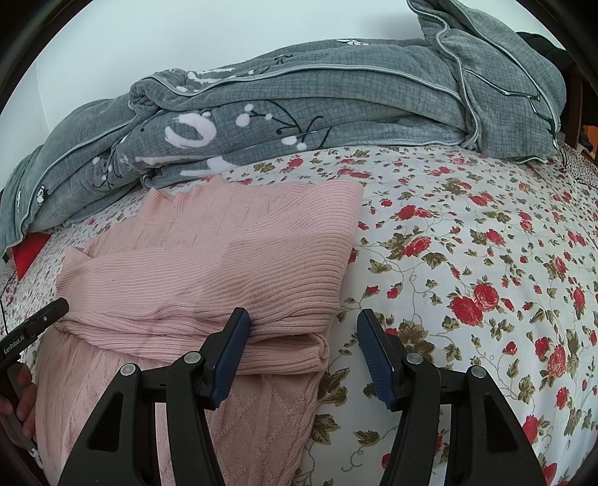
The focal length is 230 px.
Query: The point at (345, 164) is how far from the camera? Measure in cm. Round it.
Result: 28 cm
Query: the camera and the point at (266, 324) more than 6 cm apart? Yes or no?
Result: yes
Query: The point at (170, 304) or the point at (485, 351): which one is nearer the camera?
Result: the point at (485, 351)
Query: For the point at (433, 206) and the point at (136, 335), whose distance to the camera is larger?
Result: the point at (433, 206)
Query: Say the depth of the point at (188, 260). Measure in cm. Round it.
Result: 17 cm
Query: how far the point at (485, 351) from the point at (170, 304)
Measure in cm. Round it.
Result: 19 cm
